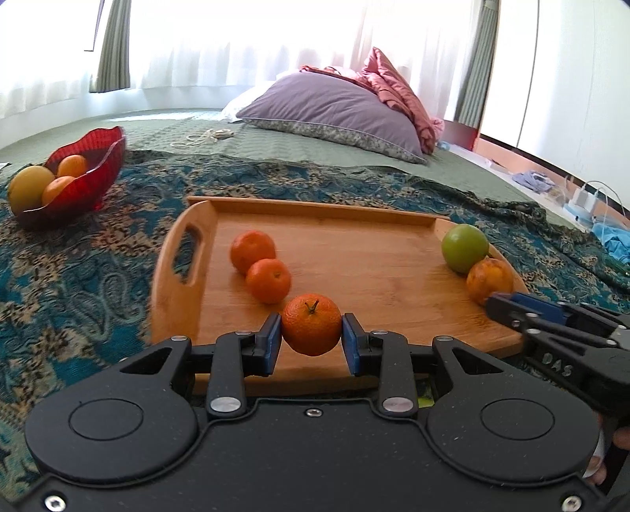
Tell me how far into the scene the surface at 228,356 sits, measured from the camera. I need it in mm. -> Maybe 84 mm.
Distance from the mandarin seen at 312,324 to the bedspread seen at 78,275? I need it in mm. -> Straight line: 248 mm.
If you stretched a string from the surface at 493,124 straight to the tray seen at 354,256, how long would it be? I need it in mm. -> 1666 mm or so.
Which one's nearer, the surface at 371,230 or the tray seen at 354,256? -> The nearer one is the tray seen at 354,256.
